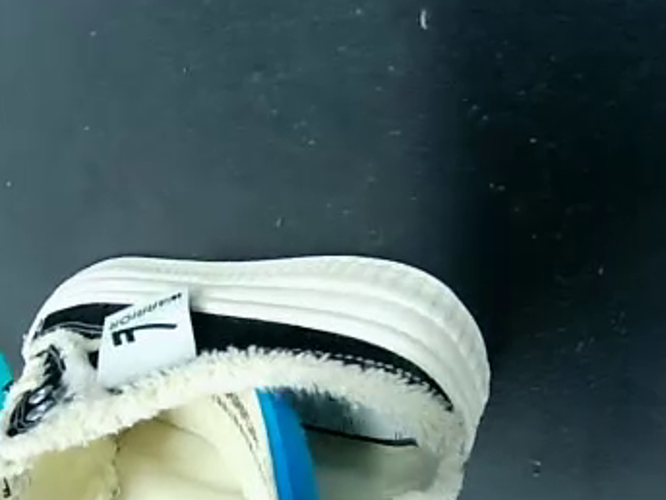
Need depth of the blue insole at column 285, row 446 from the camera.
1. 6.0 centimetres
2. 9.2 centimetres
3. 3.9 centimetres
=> 2. 9.2 centimetres
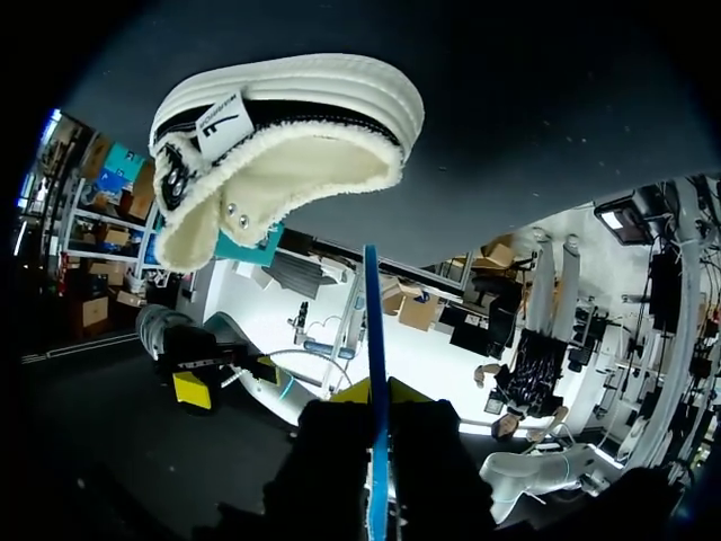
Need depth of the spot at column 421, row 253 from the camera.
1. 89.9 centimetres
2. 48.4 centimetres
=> 2. 48.4 centimetres
